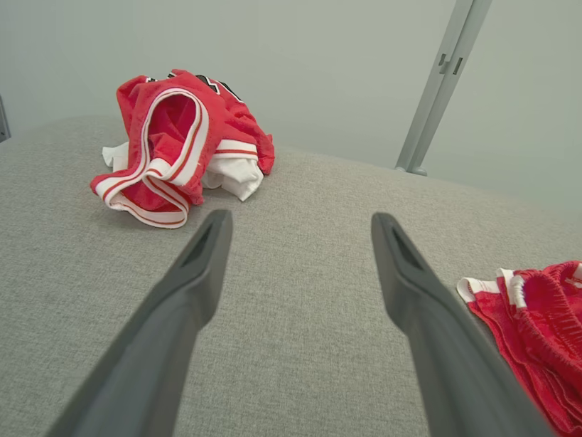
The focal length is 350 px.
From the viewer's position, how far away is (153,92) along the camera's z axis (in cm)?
28.3

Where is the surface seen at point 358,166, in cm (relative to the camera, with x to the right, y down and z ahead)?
(9.2, -7.0, 46.6)

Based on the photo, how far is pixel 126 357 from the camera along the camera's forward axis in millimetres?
62

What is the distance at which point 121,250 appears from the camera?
25.9 centimetres

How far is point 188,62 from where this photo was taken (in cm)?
69.2

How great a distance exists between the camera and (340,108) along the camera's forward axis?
730 millimetres

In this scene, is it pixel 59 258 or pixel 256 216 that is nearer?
pixel 59 258

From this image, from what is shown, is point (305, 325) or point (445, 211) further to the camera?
point (445, 211)

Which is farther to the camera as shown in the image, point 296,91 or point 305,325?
point 296,91

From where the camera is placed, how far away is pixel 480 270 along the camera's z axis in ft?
1.03

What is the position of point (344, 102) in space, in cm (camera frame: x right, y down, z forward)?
(11.3, -24.5, 72.3)

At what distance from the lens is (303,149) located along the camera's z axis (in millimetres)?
782

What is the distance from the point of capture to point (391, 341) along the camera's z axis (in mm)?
238

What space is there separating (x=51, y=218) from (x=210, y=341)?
0.561 ft

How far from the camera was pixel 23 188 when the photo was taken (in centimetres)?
30.1

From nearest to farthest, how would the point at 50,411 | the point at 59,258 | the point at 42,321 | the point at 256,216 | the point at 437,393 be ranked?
the point at 437,393
the point at 50,411
the point at 42,321
the point at 59,258
the point at 256,216

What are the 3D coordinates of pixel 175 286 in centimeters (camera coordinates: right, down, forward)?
(-2.5, 1.5, 7.6)

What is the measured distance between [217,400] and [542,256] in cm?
34.6

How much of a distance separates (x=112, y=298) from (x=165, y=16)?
0.62 m

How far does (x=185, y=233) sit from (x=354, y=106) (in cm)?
55.5

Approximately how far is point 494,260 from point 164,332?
0.34 m

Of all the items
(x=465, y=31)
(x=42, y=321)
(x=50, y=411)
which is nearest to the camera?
(x=50, y=411)
